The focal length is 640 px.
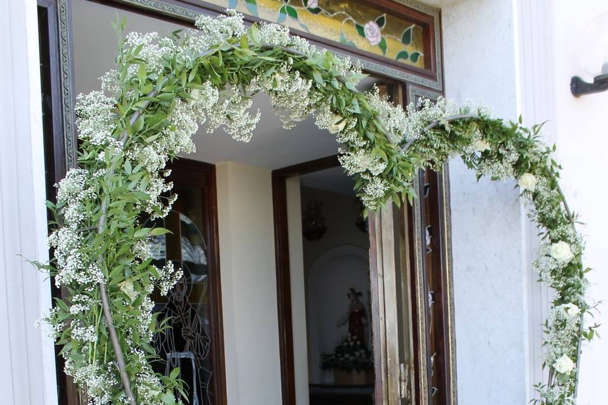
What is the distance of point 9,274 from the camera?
67.3 inches

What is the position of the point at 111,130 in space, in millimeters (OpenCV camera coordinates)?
(-498, -186, 1660)

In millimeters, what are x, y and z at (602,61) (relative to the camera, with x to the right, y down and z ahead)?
(1623, -766, 3480)

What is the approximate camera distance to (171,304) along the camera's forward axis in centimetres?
430

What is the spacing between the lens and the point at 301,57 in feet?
6.61

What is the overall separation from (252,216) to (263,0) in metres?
2.41

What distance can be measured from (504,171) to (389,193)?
88cm

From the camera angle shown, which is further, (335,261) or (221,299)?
(335,261)

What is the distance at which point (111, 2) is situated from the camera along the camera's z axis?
2.18 meters

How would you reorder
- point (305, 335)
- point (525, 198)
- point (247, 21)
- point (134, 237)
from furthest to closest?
point (305, 335) → point (525, 198) → point (247, 21) → point (134, 237)

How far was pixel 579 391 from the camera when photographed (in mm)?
3451

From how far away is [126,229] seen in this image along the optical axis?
5.31ft

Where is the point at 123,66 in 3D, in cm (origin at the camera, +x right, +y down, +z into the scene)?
(-48, -36, 171)

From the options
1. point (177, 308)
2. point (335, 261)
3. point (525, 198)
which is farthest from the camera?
point (335, 261)

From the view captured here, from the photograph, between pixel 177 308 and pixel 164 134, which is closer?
pixel 164 134

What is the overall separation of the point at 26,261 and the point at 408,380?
2029 millimetres

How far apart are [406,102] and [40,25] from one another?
1871 millimetres

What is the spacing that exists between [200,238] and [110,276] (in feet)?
10.0

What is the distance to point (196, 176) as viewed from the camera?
460 centimetres

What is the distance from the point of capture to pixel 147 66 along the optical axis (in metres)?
1.76

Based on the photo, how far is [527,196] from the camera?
3.09 metres

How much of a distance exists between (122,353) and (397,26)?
236 centimetres

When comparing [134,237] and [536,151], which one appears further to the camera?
[536,151]
